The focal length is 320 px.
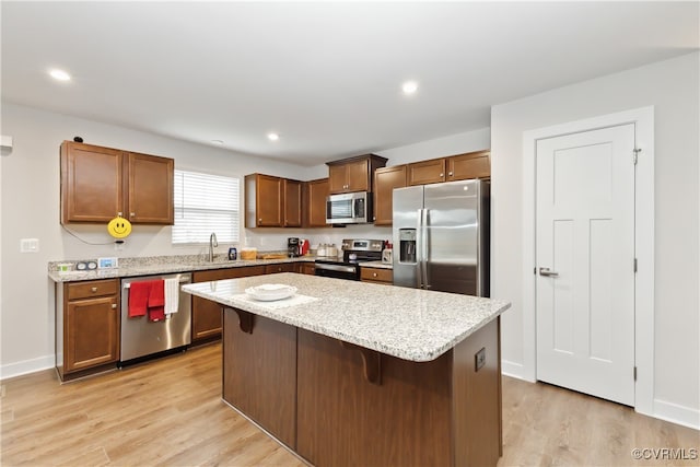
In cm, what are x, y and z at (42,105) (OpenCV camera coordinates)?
(-286, -119, 299)

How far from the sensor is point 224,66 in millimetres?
2307

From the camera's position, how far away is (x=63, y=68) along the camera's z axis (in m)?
2.32

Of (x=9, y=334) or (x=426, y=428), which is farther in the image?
(x=9, y=334)

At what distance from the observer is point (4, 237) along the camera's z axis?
9.62 ft

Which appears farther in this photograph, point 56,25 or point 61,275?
point 61,275

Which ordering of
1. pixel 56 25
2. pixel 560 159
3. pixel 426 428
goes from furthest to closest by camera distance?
pixel 560 159 > pixel 56 25 > pixel 426 428

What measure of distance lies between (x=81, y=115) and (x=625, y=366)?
5292 millimetres

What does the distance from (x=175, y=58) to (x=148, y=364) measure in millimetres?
2789

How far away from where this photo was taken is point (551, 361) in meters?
2.73

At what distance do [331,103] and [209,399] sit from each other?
8.84ft

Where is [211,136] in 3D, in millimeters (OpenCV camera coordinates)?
(-1671, -1176, 3896)

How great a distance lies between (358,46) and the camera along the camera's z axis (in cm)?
207

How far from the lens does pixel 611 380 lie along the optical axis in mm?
2459

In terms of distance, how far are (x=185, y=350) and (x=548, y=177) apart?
399 cm

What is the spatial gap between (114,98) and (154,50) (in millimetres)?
1084

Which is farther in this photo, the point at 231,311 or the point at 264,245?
the point at 264,245

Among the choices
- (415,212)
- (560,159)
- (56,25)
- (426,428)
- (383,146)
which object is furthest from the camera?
(383,146)

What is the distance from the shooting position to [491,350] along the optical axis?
166 cm

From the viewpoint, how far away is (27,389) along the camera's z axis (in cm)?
266

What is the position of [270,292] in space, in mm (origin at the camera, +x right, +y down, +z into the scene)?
(-444, 330, 1805)

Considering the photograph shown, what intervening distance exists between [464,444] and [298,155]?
4344 mm

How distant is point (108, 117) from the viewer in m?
3.29
